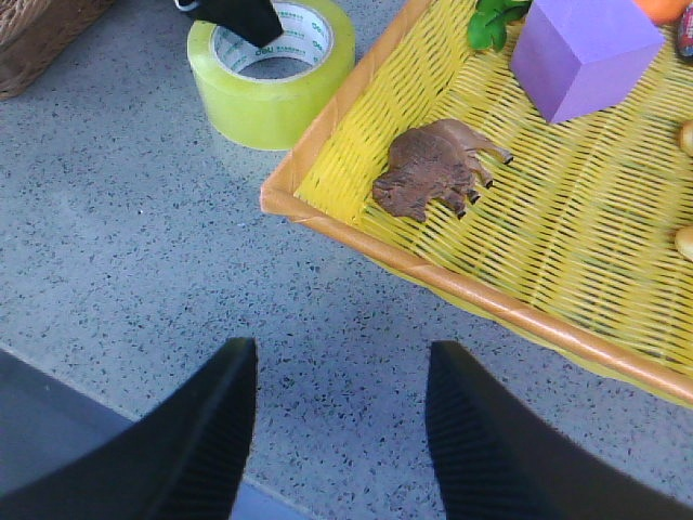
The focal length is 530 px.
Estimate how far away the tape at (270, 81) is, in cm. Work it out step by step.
True size ≈ 10.4 cm
Edges: (200, 97), (354, 54)
Size in the image = √((354 - 200)² + (97 - 54)²) = 160 px
Depth = focal length × true size / size in the image = 530 × 10.4 / 160 = 34.5 cm
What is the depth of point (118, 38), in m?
0.403
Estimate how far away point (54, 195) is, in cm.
33.9
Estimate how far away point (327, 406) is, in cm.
27.5
